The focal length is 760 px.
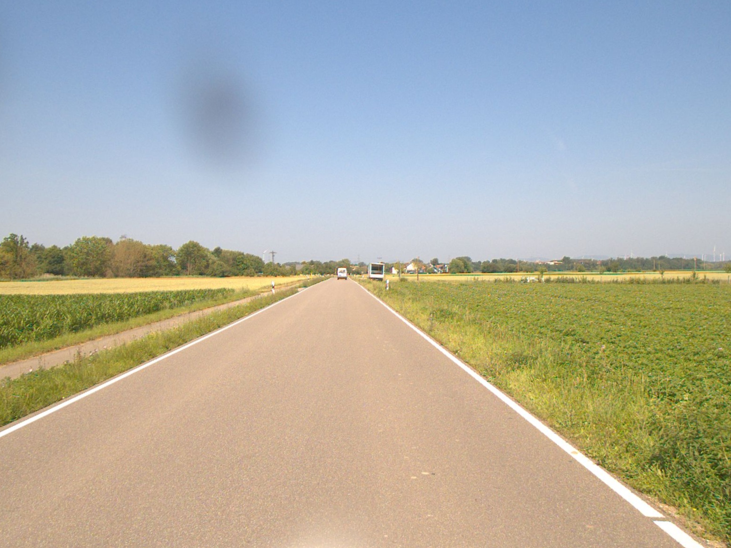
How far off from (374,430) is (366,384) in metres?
2.97

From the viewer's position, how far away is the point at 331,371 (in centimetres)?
1175

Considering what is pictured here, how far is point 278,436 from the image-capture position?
7.04 meters

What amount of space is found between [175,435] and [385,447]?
2.09 meters

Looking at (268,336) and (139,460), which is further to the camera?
(268,336)

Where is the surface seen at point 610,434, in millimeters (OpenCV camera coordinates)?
(2215, 1386, 6892)

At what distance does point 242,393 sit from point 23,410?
2603 millimetres

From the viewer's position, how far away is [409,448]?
6.68 m

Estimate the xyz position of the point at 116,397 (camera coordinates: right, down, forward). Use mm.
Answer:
(-3301, 1565, 10043)

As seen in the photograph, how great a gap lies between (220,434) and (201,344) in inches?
410

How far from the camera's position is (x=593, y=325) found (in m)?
22.9

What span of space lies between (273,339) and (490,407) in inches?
388

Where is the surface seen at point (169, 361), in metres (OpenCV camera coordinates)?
(-3.63, 1.55, 14.06)

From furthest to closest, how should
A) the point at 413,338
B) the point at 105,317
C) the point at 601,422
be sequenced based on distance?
1. the point at 105,317
2. the point at 413,338
3. the point at 601,422

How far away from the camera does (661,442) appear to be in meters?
5.87

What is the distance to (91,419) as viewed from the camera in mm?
8414

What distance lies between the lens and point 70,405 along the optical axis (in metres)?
9.55

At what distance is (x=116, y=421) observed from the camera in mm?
8233

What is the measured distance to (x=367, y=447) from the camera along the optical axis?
6.68 metres

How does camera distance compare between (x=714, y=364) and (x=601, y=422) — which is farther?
(x=714, y=364)

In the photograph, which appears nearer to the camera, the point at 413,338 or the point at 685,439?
the point at 685,439

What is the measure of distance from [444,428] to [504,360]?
3.90 meters

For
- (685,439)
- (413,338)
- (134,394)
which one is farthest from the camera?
(413,338)
